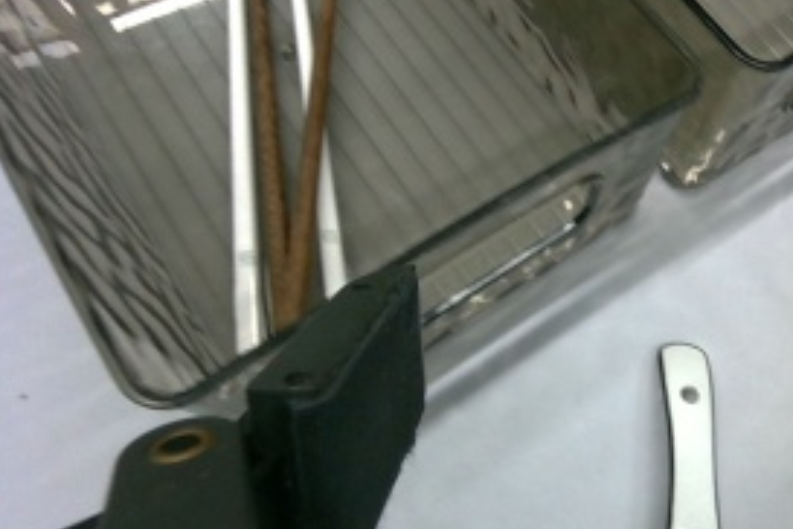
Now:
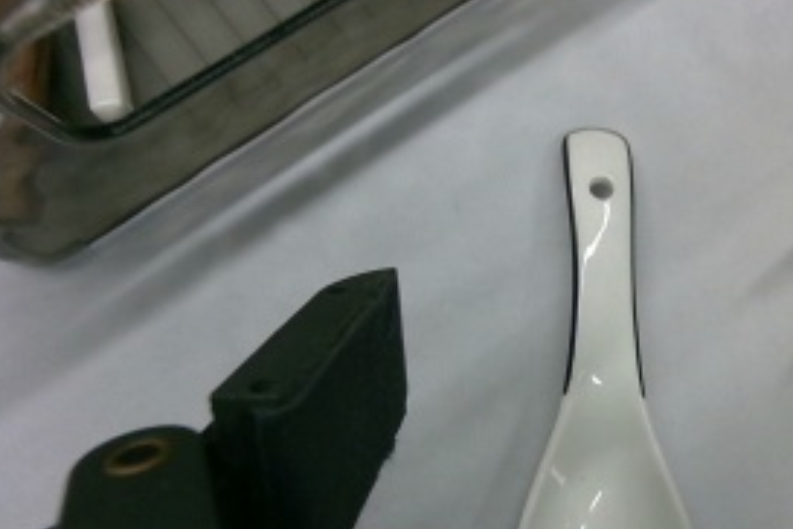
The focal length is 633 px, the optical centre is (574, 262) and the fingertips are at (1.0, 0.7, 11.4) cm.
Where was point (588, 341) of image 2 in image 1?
[681, 514]
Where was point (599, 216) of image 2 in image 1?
[689, 416]
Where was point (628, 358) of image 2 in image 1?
out of view
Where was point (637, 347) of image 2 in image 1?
[718, 520]
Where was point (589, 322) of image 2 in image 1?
[682, 499]
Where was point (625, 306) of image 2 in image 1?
[709, 488]
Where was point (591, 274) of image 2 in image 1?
[683, 462]
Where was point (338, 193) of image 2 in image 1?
[491, 388]
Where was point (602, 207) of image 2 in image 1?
[691, 409]
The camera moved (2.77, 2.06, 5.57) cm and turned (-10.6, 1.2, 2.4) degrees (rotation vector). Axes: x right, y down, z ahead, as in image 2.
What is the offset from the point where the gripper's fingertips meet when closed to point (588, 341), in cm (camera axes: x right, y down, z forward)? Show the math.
Match in image 1: (681, 514)
Lens distortion: small
Without the rotation = (681, 514) rotated by (10.6, -1.2, -2.4) degrees = (670, 382)
Shift in x = 670 − 588 = 82 px
Pixels from centre = 670 − 574 = 96 px
Depth = (focal length × move right − pixels from centre × move ahead) / shift = (633 × 2.77 − 96 × 5.57) / 82 = (1753.41 − 534.72) / 82 = 1218.69 / 82 = 14.9 cm
Right of the camera = (x − centre x) × depth / focal length = (588 − 574) × 14.9 / 633 = 0.3 cm
Down from the camera = (y − centre y) × depth / focal length = (341 − 262) × 14.9 / 633 = 1.9 cm
From the fingertips = (right, down, depth) − fingertips = (0.3, 1.9, 14.9) − (1.0, 0.7, 11.4) = (-0.7, 1.2, 3.5) cm
Is that point where the fingertips would close? no
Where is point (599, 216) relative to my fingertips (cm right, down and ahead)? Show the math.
Match in image 1: (689, 416)
Lens distortion: small
Without the rotation = (689, 416) rotated by (10.6, -1.2, -2.4) degrees = (676, 291)
Shift in x = 676 − 599 = 77 px
Pixels from centre = 676 − 574 = 102 px
Depth = (focal length × move right − pixels from centre × move ahead) / shift = (633 × 2.77 − 102 × 5.57) / 77 = (1753.41 − 568.14) / 77 = 1185.27 / 77 = 15.4 cm
Right of the camera = (x − centre x) × depth / focal length = (599 − 574) × 15.4 / 633 = 0.6 cm
Down from the camera = (y − centre y) × depth / focal length = (216 − 262) × 15.4 / 633 = -1.1 cm
From the fingertips = (right, down, depth) − fingertips = (0.6, -1.1, 15.4) − (1.0, 0.7, 11.4) = (-0.4, -1.8, 4.0) cm
Is that point where the fingertips would close? no
